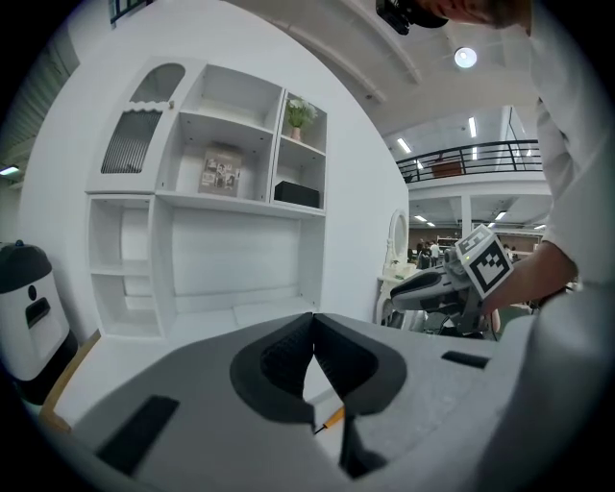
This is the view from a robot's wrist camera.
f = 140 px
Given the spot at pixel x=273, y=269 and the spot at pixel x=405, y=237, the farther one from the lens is the spot at pixel x=405, y=237.
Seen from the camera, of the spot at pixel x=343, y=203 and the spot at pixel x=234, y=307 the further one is the spot at pixel x=343, y=203.
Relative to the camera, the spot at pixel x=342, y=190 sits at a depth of 41.6 in.
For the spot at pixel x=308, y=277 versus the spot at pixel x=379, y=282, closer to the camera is the spot at pixel x=308, y=277.
